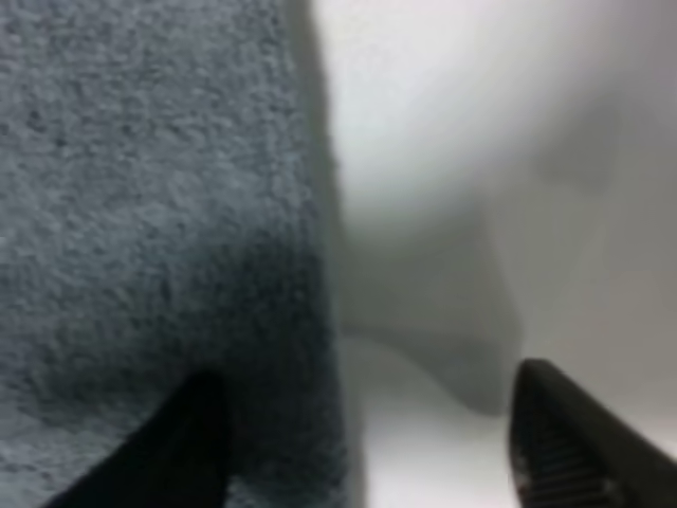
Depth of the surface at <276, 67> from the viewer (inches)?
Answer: Approximately 3.8in
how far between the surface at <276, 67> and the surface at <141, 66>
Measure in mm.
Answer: Approximately 20mm
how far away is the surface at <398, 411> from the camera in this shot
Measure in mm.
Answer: Approximately 117mm
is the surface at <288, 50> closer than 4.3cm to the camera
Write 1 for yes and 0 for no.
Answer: 0
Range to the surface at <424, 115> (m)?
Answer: Approximately 0.101m
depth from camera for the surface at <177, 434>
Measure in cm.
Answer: Approximately 9.0cm
